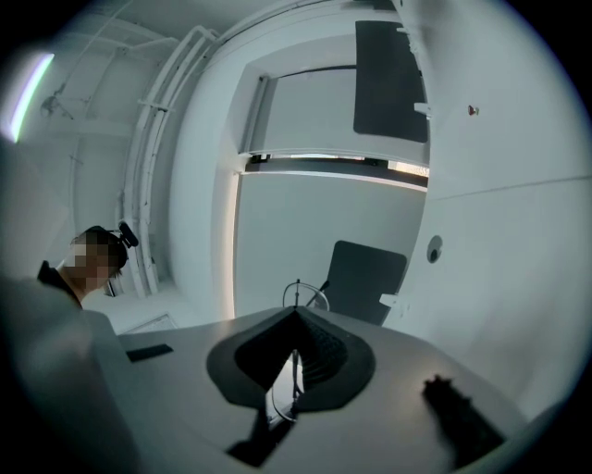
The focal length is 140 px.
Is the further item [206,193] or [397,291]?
[206,193]

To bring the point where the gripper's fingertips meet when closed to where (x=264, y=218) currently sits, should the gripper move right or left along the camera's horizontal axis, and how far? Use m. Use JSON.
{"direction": "left", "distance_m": 0.188}

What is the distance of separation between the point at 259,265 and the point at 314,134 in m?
0.821

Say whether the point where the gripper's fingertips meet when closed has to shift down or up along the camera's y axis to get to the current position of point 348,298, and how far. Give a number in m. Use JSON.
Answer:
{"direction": "down", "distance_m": 0.161}

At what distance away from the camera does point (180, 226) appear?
971 millimetres

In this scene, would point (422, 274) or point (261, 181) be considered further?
point (261, 181)

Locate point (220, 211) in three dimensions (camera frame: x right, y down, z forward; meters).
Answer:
(-0.495, -0.165, 0.814)

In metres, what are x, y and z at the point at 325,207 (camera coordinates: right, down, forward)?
(0.125, -0.138, 0.633)

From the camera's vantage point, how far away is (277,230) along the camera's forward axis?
2.450 ft

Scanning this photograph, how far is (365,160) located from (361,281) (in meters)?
0.605

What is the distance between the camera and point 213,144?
2.334 ft

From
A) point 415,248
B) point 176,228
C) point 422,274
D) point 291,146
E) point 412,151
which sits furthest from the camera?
point 176,228

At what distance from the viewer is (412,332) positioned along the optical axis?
0.231 meters

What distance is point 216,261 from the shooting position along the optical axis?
857 mm

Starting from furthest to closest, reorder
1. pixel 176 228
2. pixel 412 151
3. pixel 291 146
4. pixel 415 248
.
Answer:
pixel 176 228 → pixel 291 146 → pixel 412 151 → pixel 415 248

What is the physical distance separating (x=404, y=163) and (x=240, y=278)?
3.955 ft

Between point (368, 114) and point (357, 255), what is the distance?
18.16 inches

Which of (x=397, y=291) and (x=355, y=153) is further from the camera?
(x=355, y=153)

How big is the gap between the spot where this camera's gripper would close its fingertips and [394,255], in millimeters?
405

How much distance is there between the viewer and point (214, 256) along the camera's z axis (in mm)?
833

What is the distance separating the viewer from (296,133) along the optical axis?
69.9cm

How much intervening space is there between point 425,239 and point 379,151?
1.573 ft

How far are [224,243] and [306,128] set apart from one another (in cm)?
88.3

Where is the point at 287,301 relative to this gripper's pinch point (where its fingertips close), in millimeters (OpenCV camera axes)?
(-57, 317, 658)

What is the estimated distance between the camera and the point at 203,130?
760mm

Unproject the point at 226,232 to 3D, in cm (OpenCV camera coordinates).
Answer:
(-48.8, -3.1, 88.0)

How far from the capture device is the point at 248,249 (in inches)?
33.53
